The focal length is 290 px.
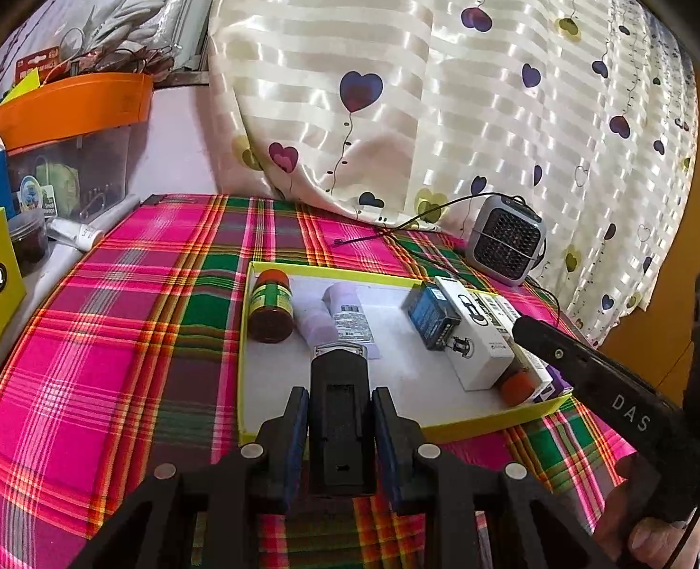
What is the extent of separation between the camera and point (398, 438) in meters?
0.08

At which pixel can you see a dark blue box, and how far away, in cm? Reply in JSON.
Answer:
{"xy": [431, 316], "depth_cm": 24.0}

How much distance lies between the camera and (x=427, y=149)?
0.46 meters

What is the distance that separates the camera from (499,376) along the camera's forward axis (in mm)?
206

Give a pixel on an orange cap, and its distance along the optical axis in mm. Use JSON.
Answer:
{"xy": [518, 387], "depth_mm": 197}

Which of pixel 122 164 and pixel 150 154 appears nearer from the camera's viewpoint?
pixel 122 164

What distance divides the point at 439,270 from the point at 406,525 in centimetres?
33.9

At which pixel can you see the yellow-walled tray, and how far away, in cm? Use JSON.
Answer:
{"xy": [486, 425], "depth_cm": 16.5}

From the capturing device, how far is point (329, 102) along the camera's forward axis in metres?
0.35

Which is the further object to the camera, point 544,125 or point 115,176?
point 544,125

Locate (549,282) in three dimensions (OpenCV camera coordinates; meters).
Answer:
(0.586, -0.025, 0.709)

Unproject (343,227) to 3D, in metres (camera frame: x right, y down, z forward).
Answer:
(-0.010, -0.087, 0.438)

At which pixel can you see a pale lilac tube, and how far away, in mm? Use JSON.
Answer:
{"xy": [344, 318], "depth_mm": 222}

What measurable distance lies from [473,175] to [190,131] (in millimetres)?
509

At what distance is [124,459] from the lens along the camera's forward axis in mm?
98

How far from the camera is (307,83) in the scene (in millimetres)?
339

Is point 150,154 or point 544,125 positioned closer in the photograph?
point 150,154

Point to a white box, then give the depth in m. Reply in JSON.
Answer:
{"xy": [474, 337], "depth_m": 0.207}

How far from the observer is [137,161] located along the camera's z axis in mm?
378

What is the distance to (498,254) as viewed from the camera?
1.400 feet

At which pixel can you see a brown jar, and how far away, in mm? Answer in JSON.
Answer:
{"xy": [271, 308], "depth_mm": 186}

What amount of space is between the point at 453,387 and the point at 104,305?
298 millimetres

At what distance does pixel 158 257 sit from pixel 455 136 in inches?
19.42
